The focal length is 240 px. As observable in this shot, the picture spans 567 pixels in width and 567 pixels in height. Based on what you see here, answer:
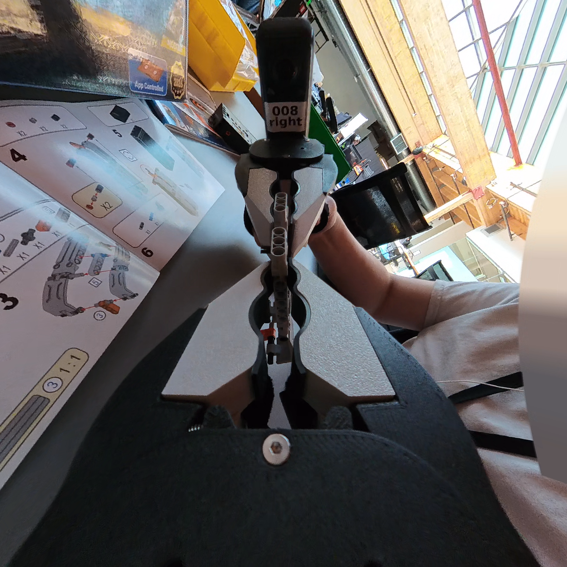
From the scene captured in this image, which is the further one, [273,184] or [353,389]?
[273,184]

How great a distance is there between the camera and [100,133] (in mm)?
191

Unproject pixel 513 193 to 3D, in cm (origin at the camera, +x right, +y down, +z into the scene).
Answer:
(474.9, -185.4, 492.0)

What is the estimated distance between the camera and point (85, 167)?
162 mm

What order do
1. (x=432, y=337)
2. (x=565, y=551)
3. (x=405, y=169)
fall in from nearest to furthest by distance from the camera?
(x=565, y=551)
(x=432, y=337)
(x=405, y=169)

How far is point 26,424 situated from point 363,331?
13.4 cm

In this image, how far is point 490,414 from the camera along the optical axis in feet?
0.93

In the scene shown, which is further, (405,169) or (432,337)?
(405,169)

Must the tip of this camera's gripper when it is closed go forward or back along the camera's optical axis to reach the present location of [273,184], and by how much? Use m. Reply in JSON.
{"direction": "forward", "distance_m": 0.044}

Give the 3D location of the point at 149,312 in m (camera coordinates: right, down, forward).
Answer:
(-0.088, 0.019, 0.157)

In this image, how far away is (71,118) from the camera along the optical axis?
0.571ft

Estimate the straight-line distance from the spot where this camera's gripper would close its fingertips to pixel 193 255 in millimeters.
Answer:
100

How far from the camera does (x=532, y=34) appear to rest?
4.22m

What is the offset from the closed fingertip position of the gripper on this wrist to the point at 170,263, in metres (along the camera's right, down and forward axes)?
(-0.089, -0.002, 0.036)

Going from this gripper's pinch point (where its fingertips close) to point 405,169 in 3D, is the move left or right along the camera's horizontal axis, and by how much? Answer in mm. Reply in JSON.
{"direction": "right", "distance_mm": 471}

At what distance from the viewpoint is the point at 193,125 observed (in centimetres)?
32.5

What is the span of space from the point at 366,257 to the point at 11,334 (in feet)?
1.30

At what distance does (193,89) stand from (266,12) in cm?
103.9

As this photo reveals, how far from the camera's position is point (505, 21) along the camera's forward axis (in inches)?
171.90

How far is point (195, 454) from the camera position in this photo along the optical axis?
0.05 meters

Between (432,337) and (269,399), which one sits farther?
(432,337)

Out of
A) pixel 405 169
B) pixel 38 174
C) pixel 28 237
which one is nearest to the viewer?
pixel 28 237

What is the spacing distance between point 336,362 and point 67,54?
22.7cm

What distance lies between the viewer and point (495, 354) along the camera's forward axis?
1.044ft

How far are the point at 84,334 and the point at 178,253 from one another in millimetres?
100

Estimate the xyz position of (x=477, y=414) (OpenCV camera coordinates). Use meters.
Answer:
(0.237, 0.159, 0.289)

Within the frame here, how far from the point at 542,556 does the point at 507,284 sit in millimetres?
321
